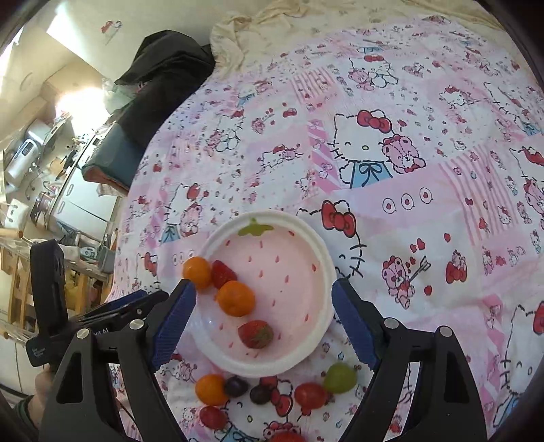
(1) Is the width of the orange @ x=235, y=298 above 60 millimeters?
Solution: no
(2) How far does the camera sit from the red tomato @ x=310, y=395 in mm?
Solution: 143
